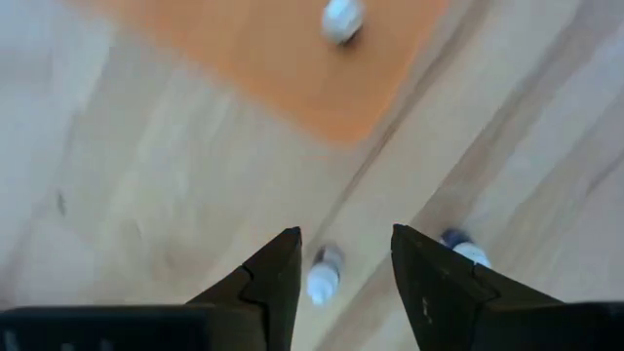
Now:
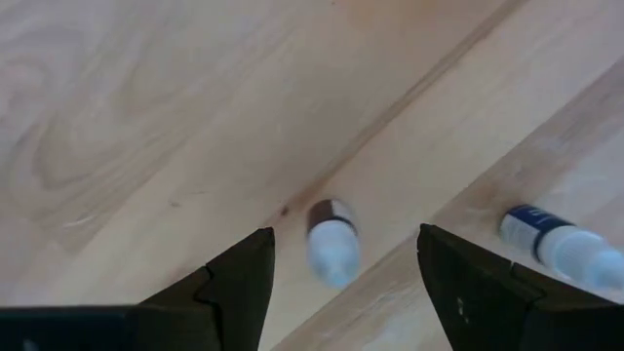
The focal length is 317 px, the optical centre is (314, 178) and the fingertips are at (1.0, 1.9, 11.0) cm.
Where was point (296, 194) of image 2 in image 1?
[307, 244]
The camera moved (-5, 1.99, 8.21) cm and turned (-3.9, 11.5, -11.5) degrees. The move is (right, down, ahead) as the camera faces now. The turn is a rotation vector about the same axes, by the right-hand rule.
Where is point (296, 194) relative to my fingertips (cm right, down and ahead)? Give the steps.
Match in image 1: (307, 244)
Lens distortion: small
Corrected for the turn = (307, 244) rotated by (3.9, -11.5, 11.5) degrees = (232, 214)
Shift in x = 232 - 296 = -64 px
Pixels from centre = 232 - 314 = -82 px
Depth = (focal length * move right - pixels from centre * move ahead) / shift = (317 * (-5) - (-82) * 8.21) / (-64) = (-1585 - (-673.22)) / (-64) = -911.78 / (-64) = 14.2 cm
Right of the camera = (x - centre x) * depth / focal length = (296 - 314) * 14.2 / 317 = -0.8 cm
Down from the camera = (y - centre y) * depth / focal length = (194 - 178) * 14.2 / 317 = 0.7 cm
From the fingertips = (right, down, depth) - fingertips = (-0.8, 0.7, 14.2) - (1.0, 1.9, 11.0) = (-1.8, -1.2, 3.2) cm
Between the fingers? no
